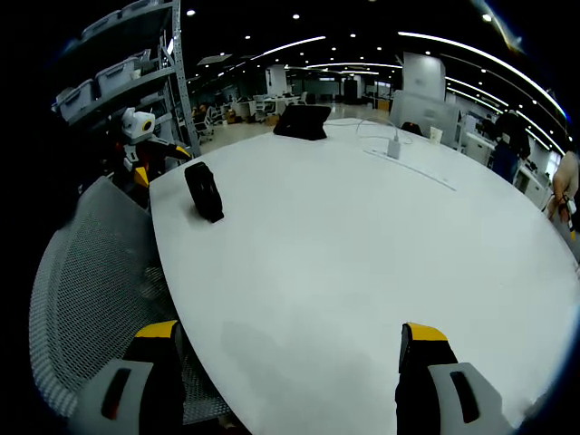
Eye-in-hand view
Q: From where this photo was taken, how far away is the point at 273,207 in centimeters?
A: Around 30.7 cm.
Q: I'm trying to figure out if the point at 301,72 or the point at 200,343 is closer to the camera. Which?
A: The point at 200,343.
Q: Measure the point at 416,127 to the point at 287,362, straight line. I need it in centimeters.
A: Around 109.8 cm.
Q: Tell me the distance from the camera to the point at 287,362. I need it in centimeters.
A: Around 14.2 cm.
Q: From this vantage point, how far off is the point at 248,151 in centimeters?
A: Around 51.8 cm.
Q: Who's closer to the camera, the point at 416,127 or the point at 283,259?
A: The point at 283,259.
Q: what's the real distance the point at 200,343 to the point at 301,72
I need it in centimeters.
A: Around 634.3 cm.
